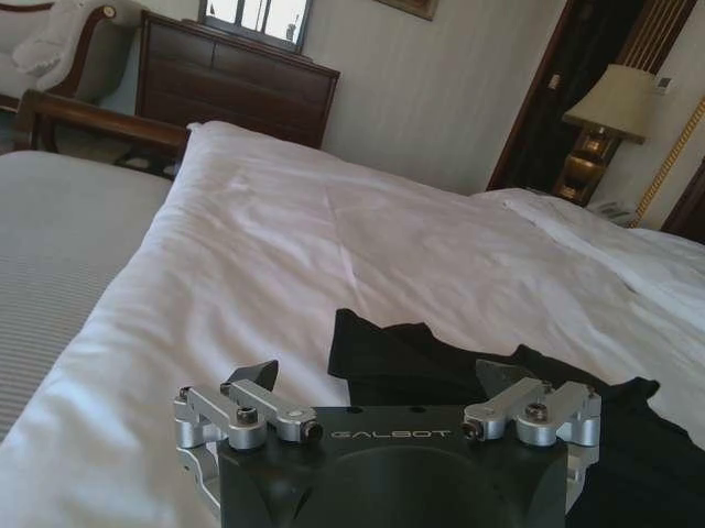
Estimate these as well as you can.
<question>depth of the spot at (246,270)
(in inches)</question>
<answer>about 23.3 in</answer>
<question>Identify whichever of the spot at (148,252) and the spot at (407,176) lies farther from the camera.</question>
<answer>the spot at (407,176)</answer>
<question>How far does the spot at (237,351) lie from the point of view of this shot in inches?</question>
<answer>about 16.9 in</answer>
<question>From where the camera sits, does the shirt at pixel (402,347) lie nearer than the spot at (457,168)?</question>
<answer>yes</answer>
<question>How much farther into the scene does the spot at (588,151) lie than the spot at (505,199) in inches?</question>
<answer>about 26.9 in</answer>
